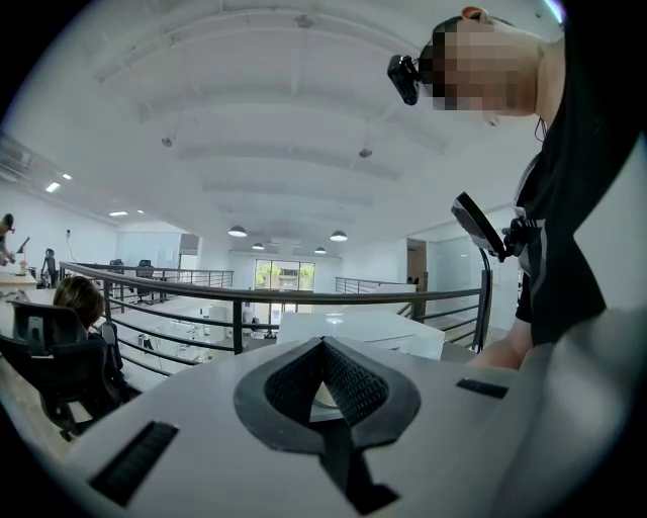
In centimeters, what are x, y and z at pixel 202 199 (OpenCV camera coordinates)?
(-388.8, -192.8, 397.8)

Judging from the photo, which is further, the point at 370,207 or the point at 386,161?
the point at 370,207

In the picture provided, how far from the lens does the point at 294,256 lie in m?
7.401

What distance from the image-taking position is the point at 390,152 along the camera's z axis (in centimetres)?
279.9

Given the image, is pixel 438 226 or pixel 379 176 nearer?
pixel 438 226

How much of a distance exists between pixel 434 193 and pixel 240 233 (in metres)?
5.085

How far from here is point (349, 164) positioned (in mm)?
3357

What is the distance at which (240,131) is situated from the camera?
2314mm

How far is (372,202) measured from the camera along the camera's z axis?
5010 mm

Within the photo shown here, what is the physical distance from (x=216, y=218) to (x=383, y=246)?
6236 mm

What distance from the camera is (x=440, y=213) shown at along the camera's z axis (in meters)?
2.645

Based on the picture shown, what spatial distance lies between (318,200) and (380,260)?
2.953 metres

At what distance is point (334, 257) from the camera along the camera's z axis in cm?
777.7

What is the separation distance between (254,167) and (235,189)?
119.9 centimetres

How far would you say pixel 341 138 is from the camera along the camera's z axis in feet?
8.549

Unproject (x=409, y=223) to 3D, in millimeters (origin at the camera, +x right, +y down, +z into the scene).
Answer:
(2156, -918, 3480)

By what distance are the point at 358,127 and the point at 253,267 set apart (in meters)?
6.724

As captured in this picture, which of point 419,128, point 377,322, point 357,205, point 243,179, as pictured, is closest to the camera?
point 377,322

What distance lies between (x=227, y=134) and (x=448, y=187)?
15.174 ft

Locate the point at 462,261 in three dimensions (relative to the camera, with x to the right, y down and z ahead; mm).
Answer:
(4124, 54, 3632)

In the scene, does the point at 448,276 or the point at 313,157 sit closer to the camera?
the point at 313,157

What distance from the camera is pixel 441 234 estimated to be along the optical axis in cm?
409.4

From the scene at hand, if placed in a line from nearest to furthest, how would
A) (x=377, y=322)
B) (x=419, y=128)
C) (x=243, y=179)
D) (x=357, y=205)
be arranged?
(x=377, y=322)
(x=419, y=128)
(x=243, y=179)
(x=357, y=205)
